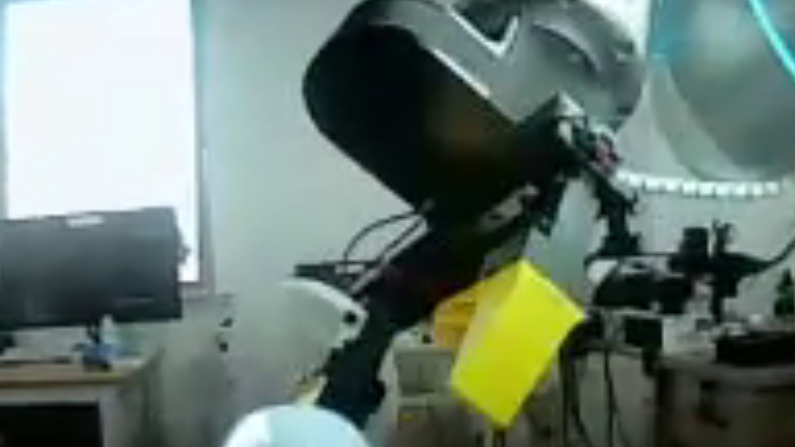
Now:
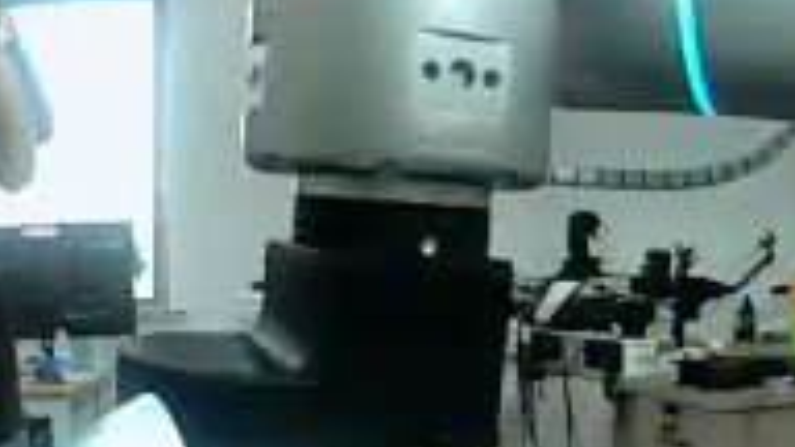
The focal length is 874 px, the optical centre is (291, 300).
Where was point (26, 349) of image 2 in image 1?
[73, 337]
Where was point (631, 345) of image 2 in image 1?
[670, 322]
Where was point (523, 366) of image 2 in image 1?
[565, 347]
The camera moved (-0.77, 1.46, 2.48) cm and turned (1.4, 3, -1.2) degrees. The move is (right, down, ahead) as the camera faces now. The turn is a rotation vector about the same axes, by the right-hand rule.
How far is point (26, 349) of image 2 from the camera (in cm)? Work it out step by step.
Match in image 1: (73, 337)
Lens distortion: too large to triangulate
Estimated depth ≈ 234.3 cm
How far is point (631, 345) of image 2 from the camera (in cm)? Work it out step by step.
Match in image 1: (670, 322)
Lens distortion: too large to triangulate
Estimated depth ≈ 182.8 cm
